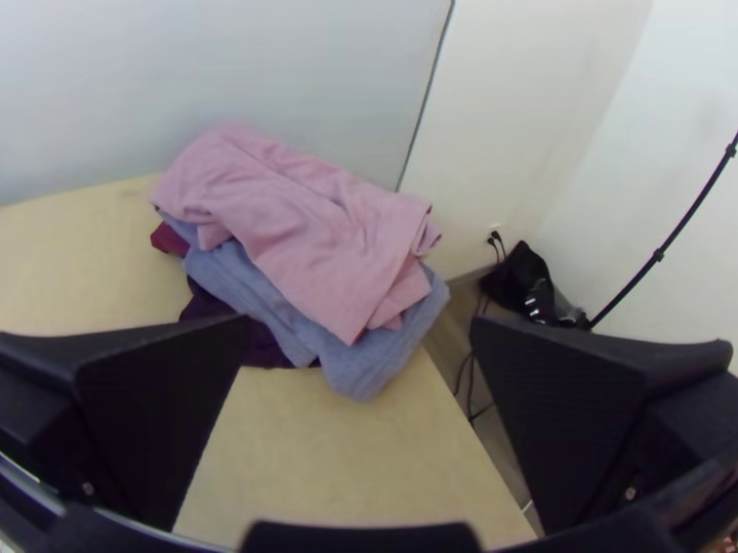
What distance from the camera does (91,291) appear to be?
0.319m

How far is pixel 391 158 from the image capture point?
2.560 ft

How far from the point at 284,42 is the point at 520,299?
147.3 cm

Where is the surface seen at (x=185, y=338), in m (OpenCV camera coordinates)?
(-0.041, 0.015, 0.070)

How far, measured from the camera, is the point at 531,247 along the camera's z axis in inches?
64.47

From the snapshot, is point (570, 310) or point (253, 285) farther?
point (570, 310)

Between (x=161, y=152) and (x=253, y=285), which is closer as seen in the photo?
(x=253, y=285)

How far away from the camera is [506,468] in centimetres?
112.0

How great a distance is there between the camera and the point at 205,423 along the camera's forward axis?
78 millimetres

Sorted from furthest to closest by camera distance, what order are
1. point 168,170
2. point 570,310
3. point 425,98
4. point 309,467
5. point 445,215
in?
point 570,310 > point 445,215 > point 425,98 > point 168,170 > point 309,467

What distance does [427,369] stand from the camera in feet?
1.191

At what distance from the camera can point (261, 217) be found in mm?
298

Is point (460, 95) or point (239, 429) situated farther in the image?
point (460, 95)

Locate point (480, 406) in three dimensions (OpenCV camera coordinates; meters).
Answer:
(0.433, 0.519, 1.277)

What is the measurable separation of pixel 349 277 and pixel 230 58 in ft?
1.394

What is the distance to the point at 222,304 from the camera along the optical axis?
0.326 m

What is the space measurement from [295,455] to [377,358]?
11.6 centimetres

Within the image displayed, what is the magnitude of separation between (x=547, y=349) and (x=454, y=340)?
56.65 inches

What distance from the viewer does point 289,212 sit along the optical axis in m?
0.305

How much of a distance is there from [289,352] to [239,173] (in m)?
0.186

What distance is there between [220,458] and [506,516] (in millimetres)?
272

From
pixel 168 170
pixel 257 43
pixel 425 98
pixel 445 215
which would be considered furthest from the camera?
pixel 445 215

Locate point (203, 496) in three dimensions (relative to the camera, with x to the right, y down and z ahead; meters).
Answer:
(-0.138, 0.193, 0.234)
